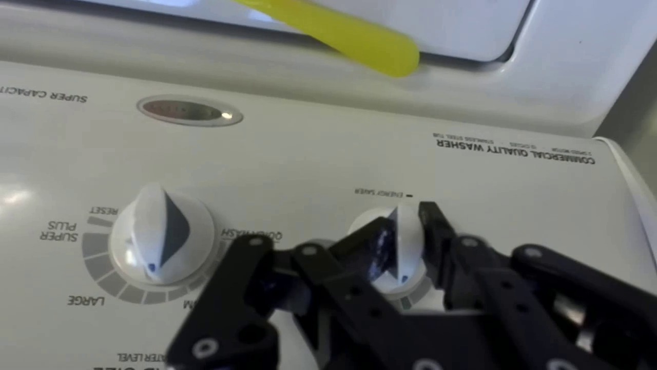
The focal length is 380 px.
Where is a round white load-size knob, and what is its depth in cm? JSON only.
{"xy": [162, 233], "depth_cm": 13.4}
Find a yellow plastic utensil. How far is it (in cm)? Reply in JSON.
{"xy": [375, 45], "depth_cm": 21.0}
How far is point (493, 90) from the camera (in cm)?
23.7
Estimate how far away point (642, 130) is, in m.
0.292
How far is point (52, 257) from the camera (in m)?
0.147
